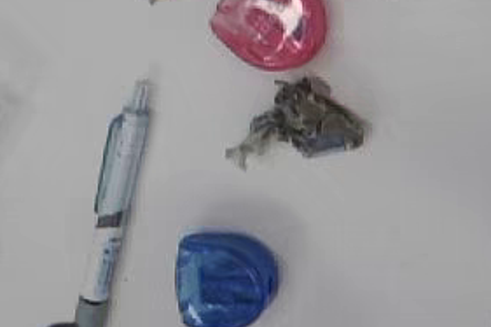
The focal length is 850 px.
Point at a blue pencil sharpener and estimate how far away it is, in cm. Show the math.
Location: (228, 277)
Edges: (177, 282), (276, 282)
Size in the image = 276 - 177 = 99 px
True size ≈ 4.0 cm
Depth = focal length × true size / size in the image = 850 × 4.0 / 99 = 34.3 cm
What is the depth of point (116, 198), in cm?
35.3
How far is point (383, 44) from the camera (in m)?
0.32
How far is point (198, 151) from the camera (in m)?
0.35
